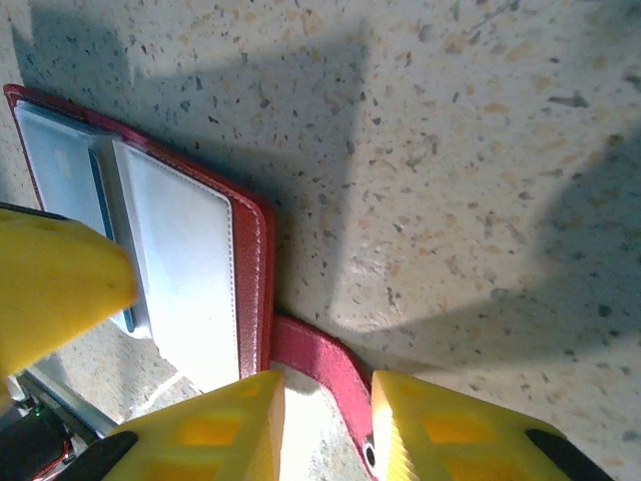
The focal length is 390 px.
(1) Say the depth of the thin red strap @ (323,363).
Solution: Around 12.1 cm.
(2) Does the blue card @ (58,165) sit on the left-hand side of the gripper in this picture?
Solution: Yes
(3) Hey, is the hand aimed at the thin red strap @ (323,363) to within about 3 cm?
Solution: Yes
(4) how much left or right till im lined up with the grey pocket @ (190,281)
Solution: About 4.5 cm to the left.
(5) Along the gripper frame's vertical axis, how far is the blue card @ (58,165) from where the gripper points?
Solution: It's 3.2 cm up in the gripper's frame.
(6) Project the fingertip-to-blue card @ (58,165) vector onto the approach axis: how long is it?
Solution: I'd say 8.2 cm.
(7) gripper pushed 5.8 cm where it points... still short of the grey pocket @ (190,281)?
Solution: No
